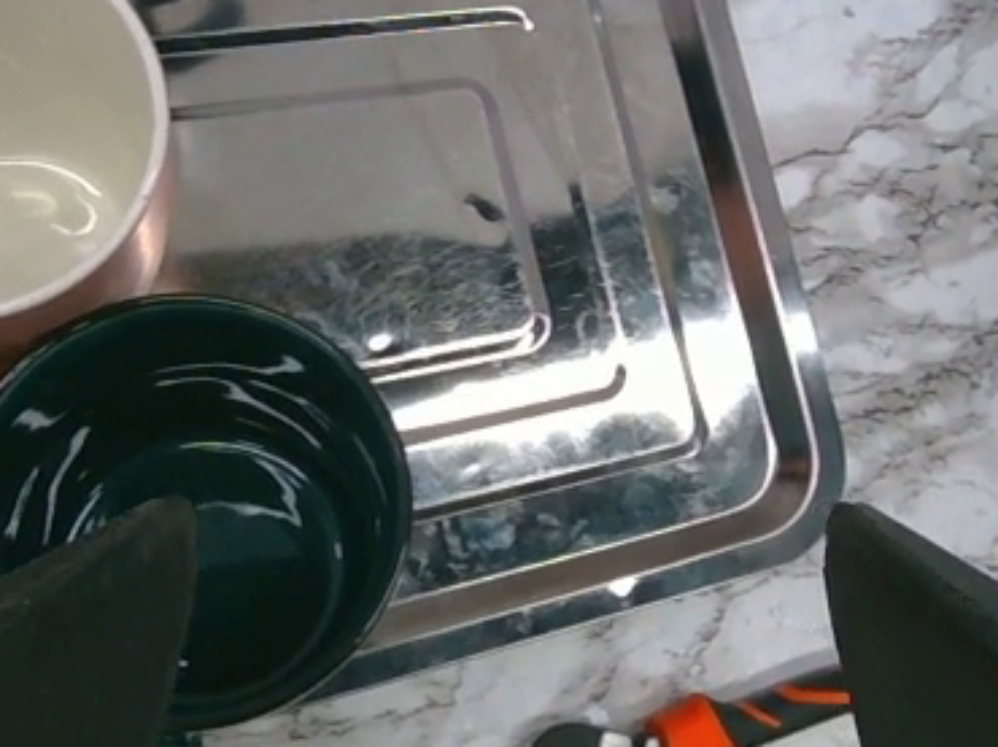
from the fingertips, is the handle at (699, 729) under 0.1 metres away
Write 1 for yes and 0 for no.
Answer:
0
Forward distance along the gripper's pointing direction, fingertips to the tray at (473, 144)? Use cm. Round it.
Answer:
19 centimetres.
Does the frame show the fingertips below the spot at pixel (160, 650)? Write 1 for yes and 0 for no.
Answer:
0.
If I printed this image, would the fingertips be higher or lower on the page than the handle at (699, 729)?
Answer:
Higher.
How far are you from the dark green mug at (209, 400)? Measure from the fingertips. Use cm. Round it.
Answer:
14 centimetres.
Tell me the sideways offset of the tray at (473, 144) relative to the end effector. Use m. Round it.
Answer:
Left 0.02 metres.
